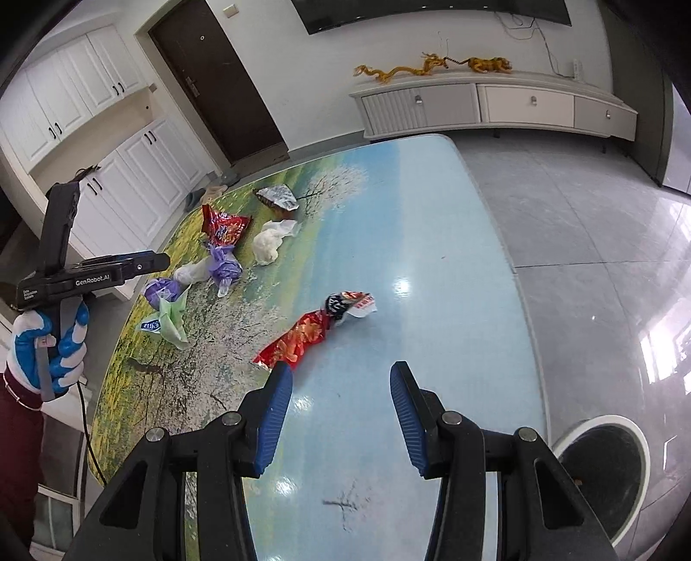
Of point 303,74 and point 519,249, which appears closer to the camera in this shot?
point 519,249

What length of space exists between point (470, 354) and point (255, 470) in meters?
0.152

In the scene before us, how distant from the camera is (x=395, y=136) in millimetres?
1184

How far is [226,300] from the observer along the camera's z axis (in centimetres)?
28.7

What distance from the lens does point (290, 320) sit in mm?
236

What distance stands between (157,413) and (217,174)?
268.9 centimetres

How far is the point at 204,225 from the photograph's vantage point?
34.4 centimetres

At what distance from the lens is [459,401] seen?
0.485ft

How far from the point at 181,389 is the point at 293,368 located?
14.5 cm

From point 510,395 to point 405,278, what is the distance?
12.5 centimetres

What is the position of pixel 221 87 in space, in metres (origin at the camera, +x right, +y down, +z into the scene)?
(-1.083, -1.933, 1.642)

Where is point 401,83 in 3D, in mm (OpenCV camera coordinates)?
(288, -1034, 925)

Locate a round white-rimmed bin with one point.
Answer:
(605,471)

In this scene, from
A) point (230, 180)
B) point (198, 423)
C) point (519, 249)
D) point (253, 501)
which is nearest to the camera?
point (253, 501)

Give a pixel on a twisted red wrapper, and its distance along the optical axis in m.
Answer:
[302, 337], 0.196 m

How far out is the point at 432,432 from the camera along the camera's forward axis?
0.071 m

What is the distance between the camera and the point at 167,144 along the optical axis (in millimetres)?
1733

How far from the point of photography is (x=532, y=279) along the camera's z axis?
24.91 inches

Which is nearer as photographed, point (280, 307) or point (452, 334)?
point (452, 334)
